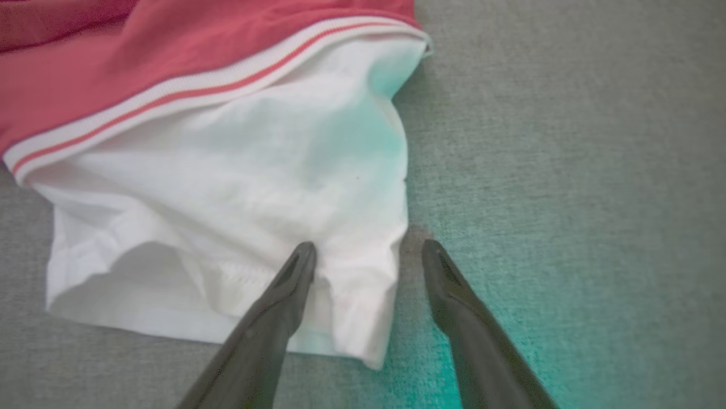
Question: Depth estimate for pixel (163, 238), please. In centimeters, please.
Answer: 8.6 cm

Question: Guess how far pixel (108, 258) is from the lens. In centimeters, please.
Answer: 8.6 cm

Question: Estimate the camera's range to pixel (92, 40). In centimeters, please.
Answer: 11.5 cm

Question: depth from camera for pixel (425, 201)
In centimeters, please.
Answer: 9.9 cm

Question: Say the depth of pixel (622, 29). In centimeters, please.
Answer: 11.6 cm

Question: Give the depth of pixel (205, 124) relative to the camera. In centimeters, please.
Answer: 9.8 cm

